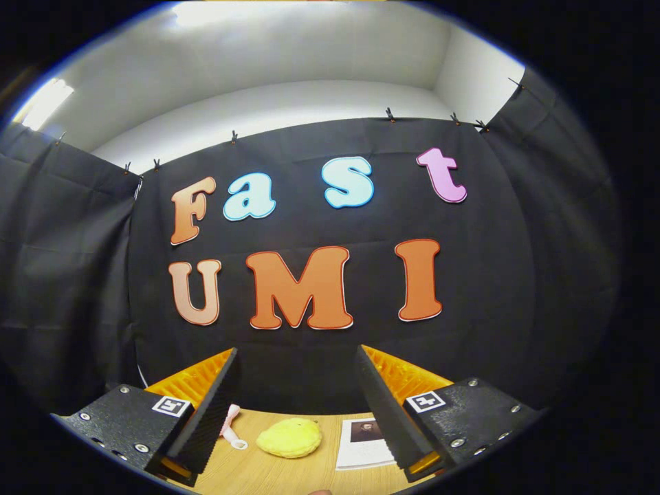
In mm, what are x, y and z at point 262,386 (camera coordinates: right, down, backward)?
(-241, 619, -686)

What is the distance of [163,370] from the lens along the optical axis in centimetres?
74.9

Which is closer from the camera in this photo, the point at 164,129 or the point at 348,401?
the point at 348,401

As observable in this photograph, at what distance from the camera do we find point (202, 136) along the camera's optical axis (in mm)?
1181

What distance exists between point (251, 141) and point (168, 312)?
112.6 cm

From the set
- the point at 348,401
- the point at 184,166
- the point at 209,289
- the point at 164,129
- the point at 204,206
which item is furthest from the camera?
the point at 164,129

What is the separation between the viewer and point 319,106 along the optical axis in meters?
1.153

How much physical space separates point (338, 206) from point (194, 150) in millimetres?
1088

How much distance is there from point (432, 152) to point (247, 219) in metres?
0.933

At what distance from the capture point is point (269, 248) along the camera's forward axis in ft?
2.812

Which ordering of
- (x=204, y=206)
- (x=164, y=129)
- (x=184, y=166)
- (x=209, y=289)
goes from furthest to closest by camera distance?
(x=164, y=129) → (x=184, y=166) → (x=204, y=206) → (x=209, y=289)

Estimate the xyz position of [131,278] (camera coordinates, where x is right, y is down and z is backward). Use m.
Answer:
(-1.104, 0.193, -0.897)

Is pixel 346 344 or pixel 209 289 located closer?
pixel 346 344

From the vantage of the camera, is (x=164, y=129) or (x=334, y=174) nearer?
(x=334, y=174)

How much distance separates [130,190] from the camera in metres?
1.054

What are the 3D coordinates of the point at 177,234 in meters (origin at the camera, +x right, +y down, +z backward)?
(-0.762, -0.083, -0.954)

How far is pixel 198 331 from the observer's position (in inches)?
31.27

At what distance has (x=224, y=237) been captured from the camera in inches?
35.64

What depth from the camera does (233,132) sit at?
109.9 centimetres

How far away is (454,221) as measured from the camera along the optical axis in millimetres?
802

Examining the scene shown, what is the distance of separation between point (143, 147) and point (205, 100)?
710 mm

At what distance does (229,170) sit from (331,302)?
898mm

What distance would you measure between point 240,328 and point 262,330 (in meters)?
0.097
